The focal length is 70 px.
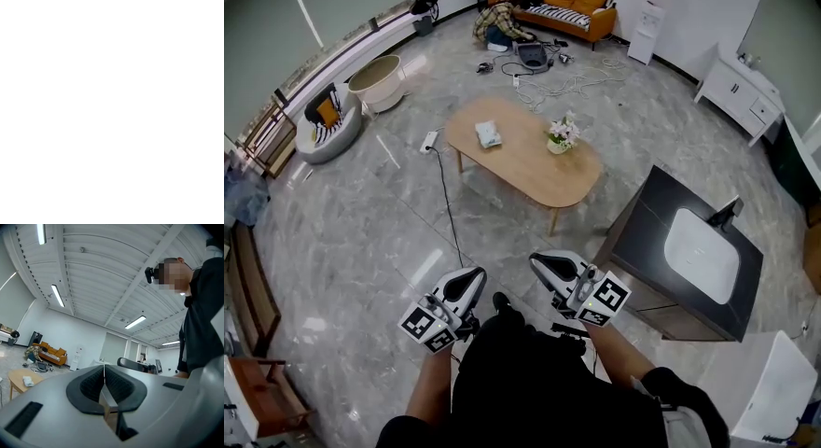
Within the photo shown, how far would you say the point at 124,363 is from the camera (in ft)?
0.560

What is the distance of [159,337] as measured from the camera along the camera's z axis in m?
3.825

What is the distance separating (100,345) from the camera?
3.503 metres

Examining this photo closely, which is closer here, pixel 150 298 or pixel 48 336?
pixel 150 298

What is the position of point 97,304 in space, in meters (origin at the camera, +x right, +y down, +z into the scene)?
(-0.567, -1.235, 2.348)

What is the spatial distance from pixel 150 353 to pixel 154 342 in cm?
102.3

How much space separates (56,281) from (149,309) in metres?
3.350

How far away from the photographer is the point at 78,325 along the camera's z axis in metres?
3.307

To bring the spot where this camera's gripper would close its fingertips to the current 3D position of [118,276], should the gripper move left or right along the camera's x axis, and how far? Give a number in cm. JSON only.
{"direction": "right", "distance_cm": 19.3}

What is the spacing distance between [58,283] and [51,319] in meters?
2.268

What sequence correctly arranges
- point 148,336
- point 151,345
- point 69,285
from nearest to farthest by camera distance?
point 69,285 < point 148,336 < point 151,345

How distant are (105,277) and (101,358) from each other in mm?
3413

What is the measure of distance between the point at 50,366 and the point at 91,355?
1934 mm

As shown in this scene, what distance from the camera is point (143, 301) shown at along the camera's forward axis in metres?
1.814

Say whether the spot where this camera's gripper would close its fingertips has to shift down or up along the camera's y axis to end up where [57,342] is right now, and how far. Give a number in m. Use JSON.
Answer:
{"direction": "down", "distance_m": 0.320}

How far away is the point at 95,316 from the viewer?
3.256m

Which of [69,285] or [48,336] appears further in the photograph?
[48,336]

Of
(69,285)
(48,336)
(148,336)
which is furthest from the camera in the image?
(148,336)

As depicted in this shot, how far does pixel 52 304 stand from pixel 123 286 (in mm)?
3993

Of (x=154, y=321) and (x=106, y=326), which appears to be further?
(x=106, y=326)

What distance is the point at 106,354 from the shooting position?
3557 mm

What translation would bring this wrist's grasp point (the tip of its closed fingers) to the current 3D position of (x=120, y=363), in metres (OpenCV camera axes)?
(0.028, 0.021, 0.056)

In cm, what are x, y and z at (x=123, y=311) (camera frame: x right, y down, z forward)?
(43.9, -96.2, 243.3)

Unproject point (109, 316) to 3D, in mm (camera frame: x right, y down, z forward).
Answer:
(-125, -899, 3025)

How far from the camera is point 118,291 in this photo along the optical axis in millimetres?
1672

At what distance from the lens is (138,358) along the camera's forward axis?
431.4cm

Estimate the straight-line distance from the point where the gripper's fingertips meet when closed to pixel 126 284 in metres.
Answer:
1.929
